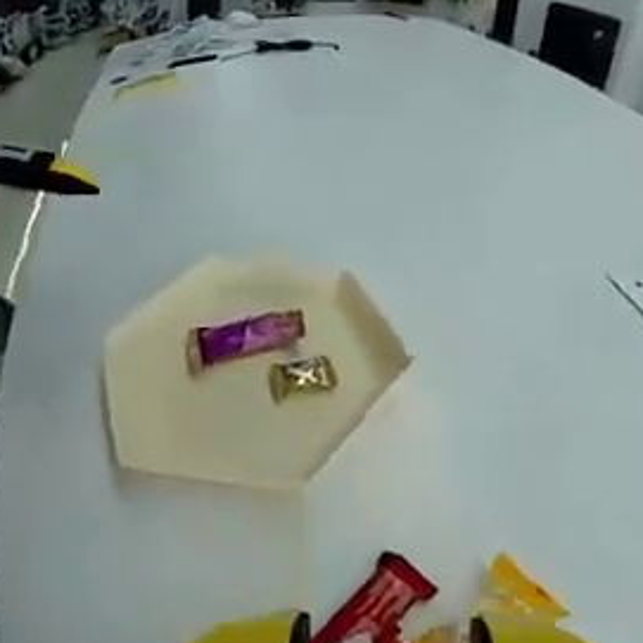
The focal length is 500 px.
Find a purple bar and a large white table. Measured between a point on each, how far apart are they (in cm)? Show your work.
Purple bar: pixel (243, 335), depth ≈ 34.4 cm
Large white table: pixel (594, 252), depth ≈ 49.8 cm
Gap in the image plane ≈ 34.3 cm
Depth gap = 49.8 − 34.4 = 15.4 cm
Total distance = √(gap in the image plane² + depth gap²) = √(34.3² + 15.4²) = 37.6 cm
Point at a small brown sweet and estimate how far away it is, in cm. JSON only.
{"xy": [302, 378], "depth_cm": 33.6}
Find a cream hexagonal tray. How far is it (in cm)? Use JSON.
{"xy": [179, 442], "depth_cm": 30.5}
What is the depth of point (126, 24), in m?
3.874
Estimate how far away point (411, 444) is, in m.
0.326
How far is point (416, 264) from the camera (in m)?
0.448
